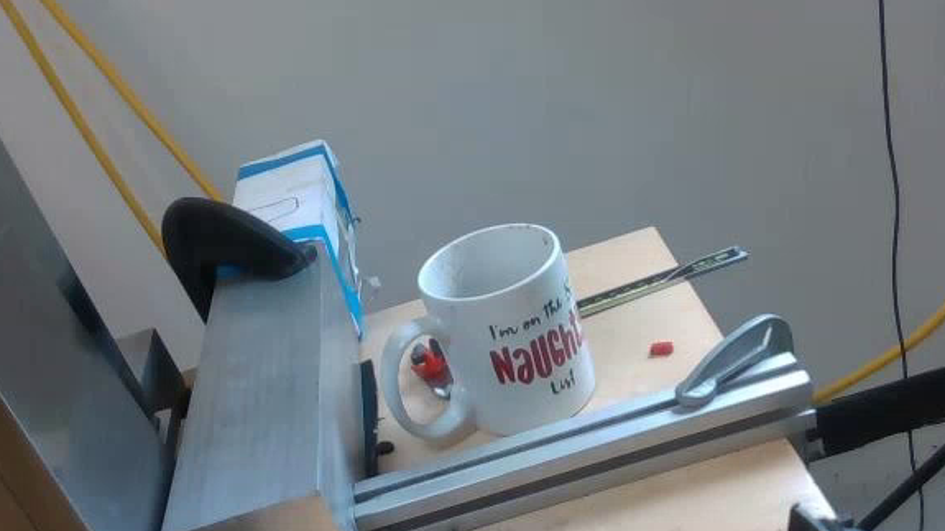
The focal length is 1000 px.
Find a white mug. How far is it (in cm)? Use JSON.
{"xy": [502, 316], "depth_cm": 52.4}
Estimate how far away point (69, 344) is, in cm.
46.6
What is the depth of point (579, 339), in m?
0.571
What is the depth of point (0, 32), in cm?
111.9
